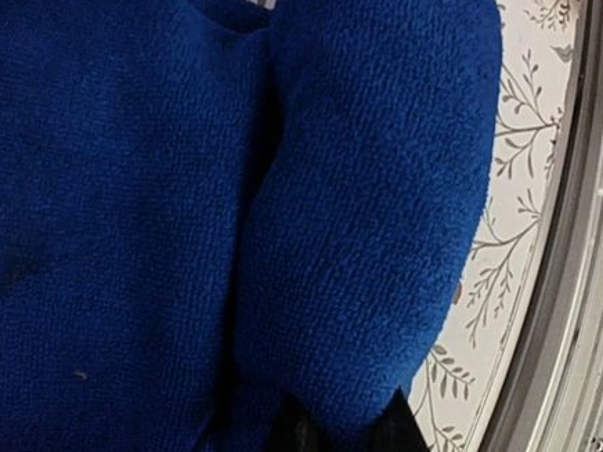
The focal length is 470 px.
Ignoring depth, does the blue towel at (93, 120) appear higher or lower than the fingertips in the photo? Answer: higher
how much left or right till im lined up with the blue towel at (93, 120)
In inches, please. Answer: left by 2.0 inches
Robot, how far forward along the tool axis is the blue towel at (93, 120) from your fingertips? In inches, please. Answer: 0.8 inches
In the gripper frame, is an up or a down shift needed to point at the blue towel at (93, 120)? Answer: up
